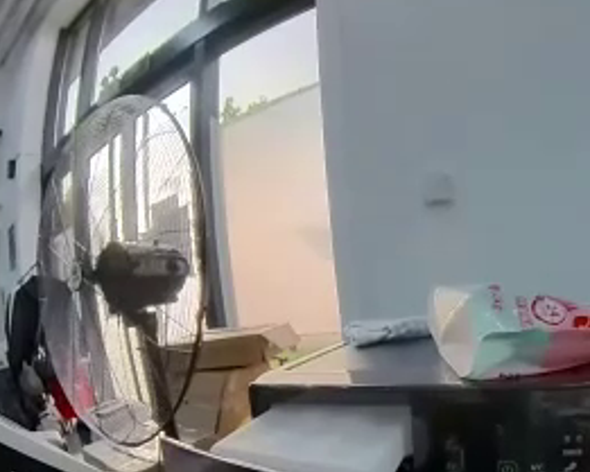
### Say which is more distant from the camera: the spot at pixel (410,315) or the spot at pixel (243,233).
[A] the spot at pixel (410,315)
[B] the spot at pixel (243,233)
B

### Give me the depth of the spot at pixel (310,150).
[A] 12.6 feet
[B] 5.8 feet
B

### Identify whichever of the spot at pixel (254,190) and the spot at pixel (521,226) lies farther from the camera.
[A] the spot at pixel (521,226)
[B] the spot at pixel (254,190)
B

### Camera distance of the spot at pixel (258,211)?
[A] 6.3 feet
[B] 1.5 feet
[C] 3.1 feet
A

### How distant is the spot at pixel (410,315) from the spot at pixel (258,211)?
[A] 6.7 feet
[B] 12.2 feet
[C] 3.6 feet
C

